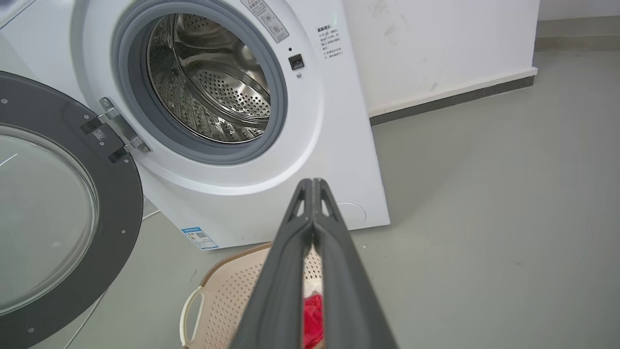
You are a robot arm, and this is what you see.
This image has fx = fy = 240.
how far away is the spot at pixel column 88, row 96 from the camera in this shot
Looks like 48.1 centimeters.
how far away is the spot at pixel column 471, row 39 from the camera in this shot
Looks like 85.2 centimeters.
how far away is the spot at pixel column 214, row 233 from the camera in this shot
Looks like 72.9 centimeters.
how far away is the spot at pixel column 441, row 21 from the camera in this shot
Looks like 82.6 centimeters.
